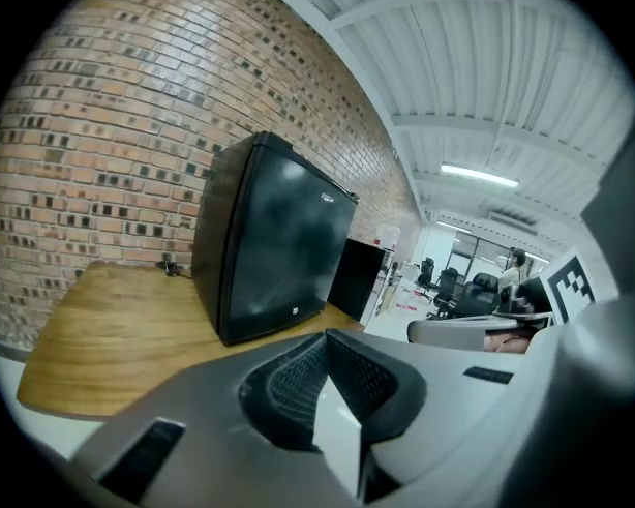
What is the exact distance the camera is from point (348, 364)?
0.078 metres

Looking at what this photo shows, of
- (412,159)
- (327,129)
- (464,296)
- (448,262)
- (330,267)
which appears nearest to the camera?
(330,267)

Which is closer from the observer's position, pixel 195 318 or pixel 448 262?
pixel 195 318

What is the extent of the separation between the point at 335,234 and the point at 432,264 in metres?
4.801

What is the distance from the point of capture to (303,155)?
92.8 cm

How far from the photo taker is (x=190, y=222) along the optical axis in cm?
62.6

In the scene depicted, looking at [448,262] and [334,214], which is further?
[448,262]

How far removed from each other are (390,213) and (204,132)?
259.1 cm

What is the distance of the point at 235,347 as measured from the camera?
34.5cm

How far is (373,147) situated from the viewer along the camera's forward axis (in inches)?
57.17

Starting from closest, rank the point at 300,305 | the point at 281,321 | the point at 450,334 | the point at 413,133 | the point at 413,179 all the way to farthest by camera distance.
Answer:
the point at 450,334 < the point at 281,321 < the point at 300,305 < the point at 413,133 < the point at 413,179

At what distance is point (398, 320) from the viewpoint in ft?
7.674

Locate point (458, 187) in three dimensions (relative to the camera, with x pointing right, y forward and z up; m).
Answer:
(2.962, 2.414, 1.367)

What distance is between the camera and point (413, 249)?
16.743 feet

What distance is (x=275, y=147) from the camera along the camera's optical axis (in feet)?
0.827

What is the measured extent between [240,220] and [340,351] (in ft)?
0.879

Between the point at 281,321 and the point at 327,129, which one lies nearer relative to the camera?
the point at 281,321

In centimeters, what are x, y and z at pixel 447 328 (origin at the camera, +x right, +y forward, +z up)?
(10.8, 10.1, -6.4)

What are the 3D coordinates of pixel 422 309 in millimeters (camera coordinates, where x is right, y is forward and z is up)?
(2299, 2959, -1259)

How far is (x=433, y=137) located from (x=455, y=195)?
214.3cm

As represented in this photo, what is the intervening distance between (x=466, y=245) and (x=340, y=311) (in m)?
5.192

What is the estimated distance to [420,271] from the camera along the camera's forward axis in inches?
171.85

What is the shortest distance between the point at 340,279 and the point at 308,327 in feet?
2.473
